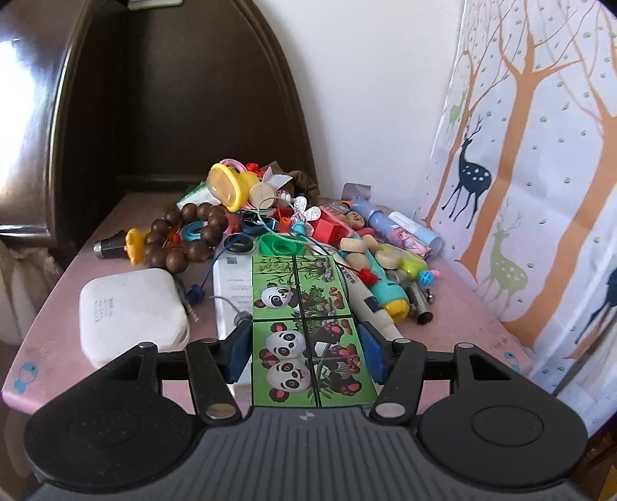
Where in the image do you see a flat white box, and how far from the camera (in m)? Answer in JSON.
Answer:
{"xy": [231, 285], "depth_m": 0.211}

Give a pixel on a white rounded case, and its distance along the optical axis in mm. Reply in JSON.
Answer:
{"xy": [130, 308], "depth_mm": 173}

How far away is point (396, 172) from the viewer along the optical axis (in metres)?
0.515

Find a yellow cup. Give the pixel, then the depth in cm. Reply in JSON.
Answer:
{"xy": [227, 185], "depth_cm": 26.2}

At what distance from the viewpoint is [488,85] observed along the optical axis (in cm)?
27.0

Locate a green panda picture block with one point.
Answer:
(296, 293)

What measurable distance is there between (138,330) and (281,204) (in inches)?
6.90

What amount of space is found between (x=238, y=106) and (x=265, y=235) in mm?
242

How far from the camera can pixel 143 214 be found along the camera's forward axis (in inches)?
13.52

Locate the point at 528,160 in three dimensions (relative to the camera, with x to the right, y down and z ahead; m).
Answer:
(0.244, -0.106, 0.231)

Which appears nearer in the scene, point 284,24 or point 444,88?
point 284,24

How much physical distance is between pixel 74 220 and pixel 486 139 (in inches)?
19.80

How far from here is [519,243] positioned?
255 mm

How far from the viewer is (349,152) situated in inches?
18.84

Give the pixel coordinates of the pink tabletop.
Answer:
(57, 301)

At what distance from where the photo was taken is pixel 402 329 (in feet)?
0.794

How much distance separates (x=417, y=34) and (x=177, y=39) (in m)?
0.396

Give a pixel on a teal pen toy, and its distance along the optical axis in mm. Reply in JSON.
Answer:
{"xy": [386, 293], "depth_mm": 229}

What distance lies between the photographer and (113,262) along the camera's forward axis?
9.58 inches

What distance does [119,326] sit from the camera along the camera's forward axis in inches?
6.31

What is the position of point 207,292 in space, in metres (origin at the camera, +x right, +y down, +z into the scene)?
(-0.082, 0.029, 0.229)

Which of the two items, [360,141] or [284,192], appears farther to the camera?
[360,141]

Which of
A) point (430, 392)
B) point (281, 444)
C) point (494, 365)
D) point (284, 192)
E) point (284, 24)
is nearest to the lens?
point (281, 444)
